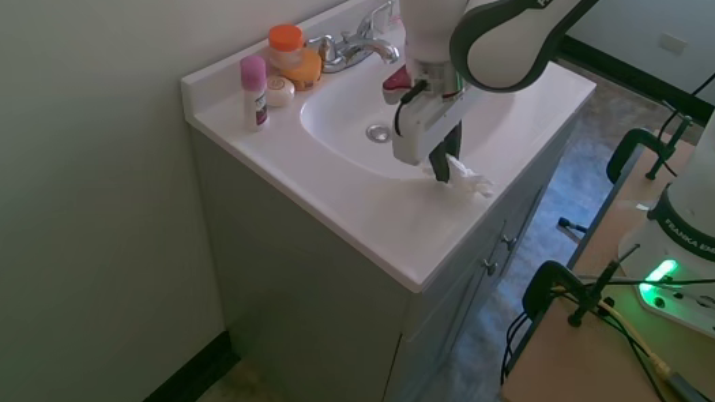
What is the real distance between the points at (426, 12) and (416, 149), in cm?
17.0
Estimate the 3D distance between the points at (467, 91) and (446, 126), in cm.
6.4
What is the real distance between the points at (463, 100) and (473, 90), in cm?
2.8
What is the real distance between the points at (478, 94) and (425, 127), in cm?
13.9
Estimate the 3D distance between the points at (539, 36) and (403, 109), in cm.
19.8
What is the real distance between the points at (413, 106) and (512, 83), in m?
0.154
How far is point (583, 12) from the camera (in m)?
0.499
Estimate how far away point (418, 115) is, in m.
0.652
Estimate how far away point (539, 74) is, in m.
0.543
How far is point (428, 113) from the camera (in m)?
0.670
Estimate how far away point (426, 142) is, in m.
0.689
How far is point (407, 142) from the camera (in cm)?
66.6
